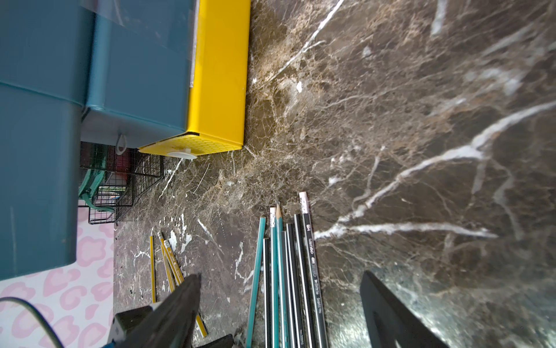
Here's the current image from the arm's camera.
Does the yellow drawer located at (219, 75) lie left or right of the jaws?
Left

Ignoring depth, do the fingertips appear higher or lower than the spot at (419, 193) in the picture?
Lower

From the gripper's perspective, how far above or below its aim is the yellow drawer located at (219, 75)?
8.3 cm up

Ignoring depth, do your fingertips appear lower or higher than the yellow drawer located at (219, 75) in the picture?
Lower

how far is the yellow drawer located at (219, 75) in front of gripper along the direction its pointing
18.3 cm

